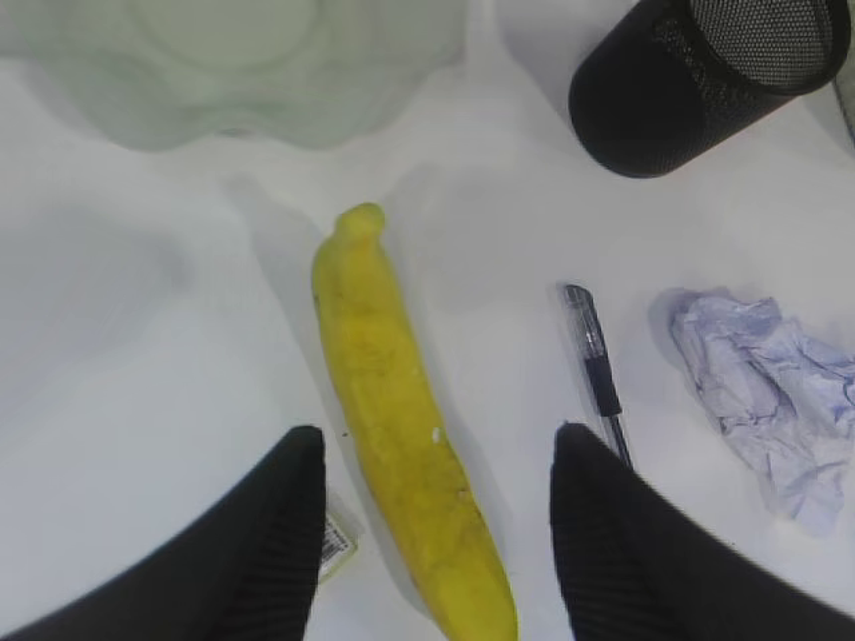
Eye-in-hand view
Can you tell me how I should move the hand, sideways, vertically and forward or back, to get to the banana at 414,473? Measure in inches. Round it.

0 in left, 4 in down, 5 in forward

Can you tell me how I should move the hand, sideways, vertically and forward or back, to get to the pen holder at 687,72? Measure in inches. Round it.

4 in right, 2 in up, 7 in forward

